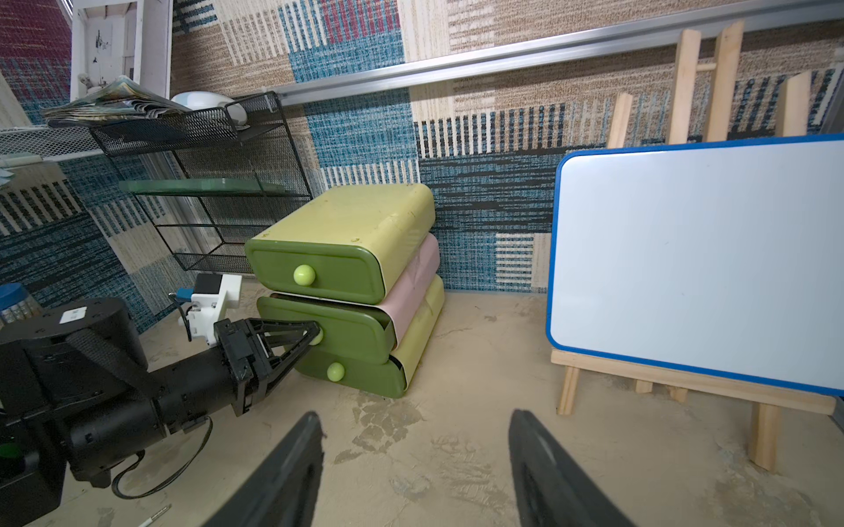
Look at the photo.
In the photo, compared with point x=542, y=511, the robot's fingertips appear higher.
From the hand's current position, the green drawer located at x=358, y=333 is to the left.
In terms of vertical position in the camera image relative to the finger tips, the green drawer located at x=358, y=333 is further up.
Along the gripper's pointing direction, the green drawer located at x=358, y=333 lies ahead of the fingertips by 0.23m.
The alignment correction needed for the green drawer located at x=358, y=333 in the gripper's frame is 0.08m to the left and 0.15m down.
